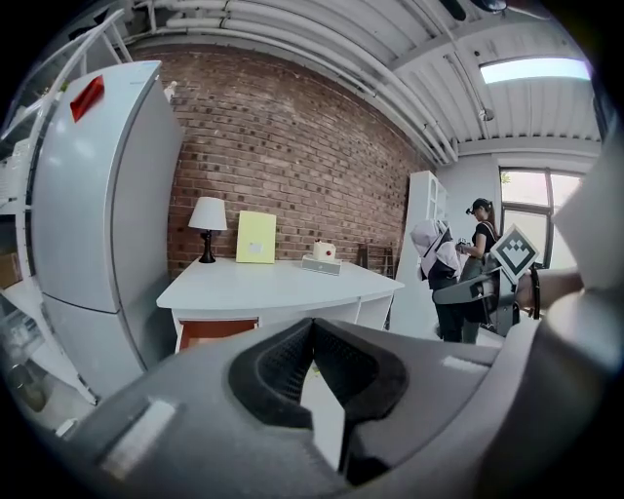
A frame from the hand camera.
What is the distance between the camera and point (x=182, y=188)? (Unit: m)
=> 0.69m
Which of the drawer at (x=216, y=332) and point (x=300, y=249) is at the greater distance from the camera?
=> Point (x=300, y=249)
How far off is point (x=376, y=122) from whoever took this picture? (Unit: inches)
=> 50in
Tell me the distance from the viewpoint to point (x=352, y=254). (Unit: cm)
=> 139cm
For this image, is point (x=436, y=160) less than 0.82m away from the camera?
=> No
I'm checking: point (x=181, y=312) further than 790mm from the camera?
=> No
